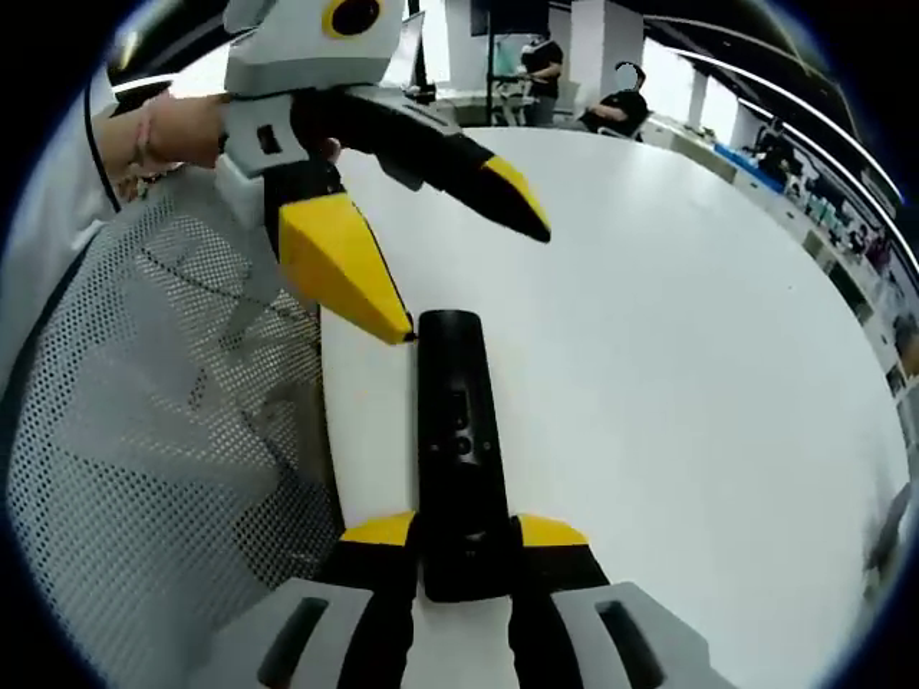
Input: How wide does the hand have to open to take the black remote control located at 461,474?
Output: 3.5 centimetres
